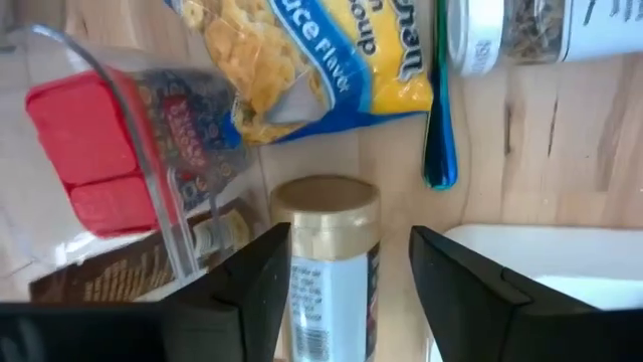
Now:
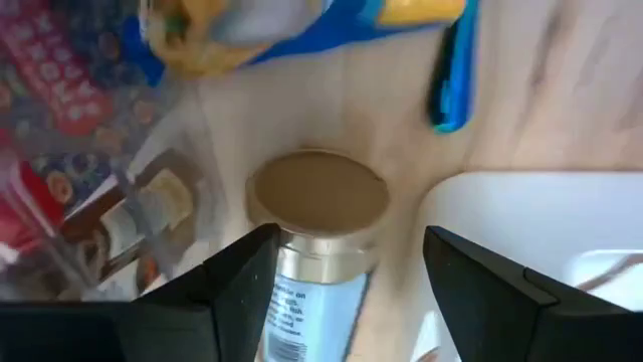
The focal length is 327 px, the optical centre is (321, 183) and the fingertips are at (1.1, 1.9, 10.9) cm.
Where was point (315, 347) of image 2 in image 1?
[333, 330]
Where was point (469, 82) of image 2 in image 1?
[452, 152]
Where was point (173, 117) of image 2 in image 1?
[244, 176]
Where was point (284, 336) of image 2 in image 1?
[306, 323]
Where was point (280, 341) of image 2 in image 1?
[303, 329]
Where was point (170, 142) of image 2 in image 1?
[239, 193]
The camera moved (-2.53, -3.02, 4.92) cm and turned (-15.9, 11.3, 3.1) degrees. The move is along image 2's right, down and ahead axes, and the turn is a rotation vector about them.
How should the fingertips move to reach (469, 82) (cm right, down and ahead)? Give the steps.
Same point in image 1: (452, 152)
Lens distortion: small
With the camera's turn undone = (452, 152) rotated by (15.9, -11.3, -3.1) degrees = (383, 54)
Shift in x = 383 - 469 = -86 px
Pixels from centre = 383 - 321 = 62 px
Depth = (focal length × move right - pixels from centre × move ahead) / shift = (327 × (-2.53) - 62 × 4.92) / (-86) = (-827.31 - 305.04) / (-86) = -1132.35 / (-86) = 13.2 cm
Right of the camera = (x - centre x) × depth / focal length = (469 - 321) × 13.2 / 327 = 6.0 cm
Down from the camera = (y - centre y) × depth / focal length = (82 - 183) × 13.2 / 327 = -4.1 cm
From the fingertips = (right, down, depth) - fingertips = (6.0, -4.1, 13.2) - (1.1, 1.9, 10.9) = (4.9, -6.0, 2.3) cm
Is that point where the fingertips would close? no
